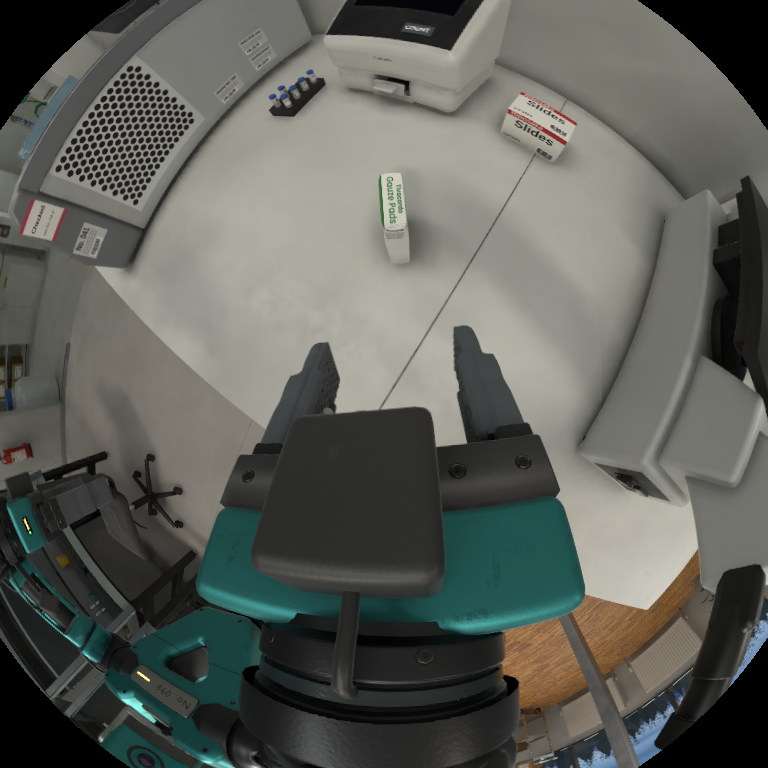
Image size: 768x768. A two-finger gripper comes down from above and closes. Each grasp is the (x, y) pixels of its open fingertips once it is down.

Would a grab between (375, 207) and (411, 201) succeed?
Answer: Yes

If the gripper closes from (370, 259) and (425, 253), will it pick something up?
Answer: No

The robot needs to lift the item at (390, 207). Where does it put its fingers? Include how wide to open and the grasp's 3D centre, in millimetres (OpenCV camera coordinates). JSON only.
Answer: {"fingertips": [[372, 216], [416, 212]], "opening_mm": 47, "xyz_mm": [11, -180, 256]}

